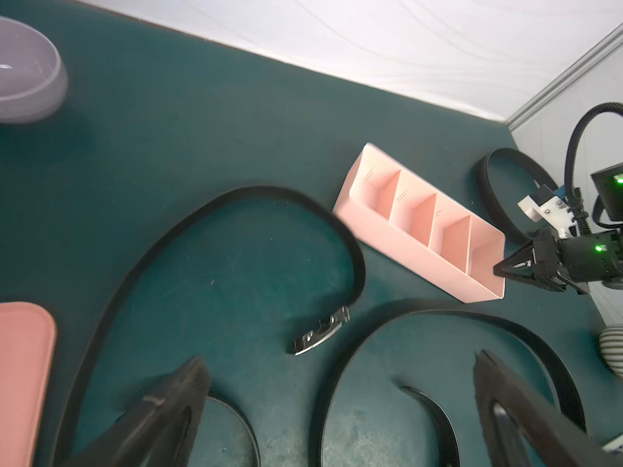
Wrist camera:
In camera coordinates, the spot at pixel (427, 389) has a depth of 366 mm.
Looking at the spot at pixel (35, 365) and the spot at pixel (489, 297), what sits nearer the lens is the spot at pixel (35, 365).
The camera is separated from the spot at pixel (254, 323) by 332 mm.
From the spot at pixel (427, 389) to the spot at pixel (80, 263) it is 456 mm.
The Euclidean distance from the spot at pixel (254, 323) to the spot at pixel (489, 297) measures 361 mm.
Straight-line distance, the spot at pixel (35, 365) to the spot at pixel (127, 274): 96 mm.
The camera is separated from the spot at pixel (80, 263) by 303 mm.
